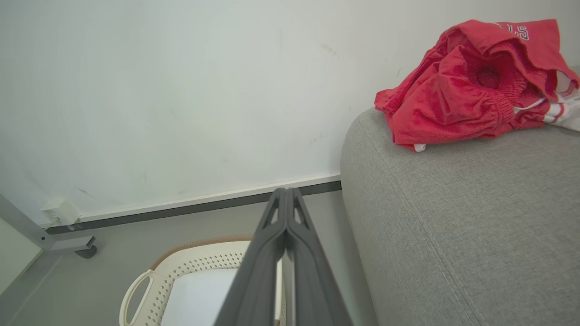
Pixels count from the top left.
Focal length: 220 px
nearest pick (the seat at (453, 226), the basket at (181, 266)): The seat
nearest pick (the spot at (485, 217), the spot at (71, 158)): The spot at (485, 217)
nearest pick (the spot at (385, 137), the spot at (364, 300)): The spot at (385, 137)
nearest pick (the spot at (437, 26), the spot at (118, 186)): The spot at (437, 26)
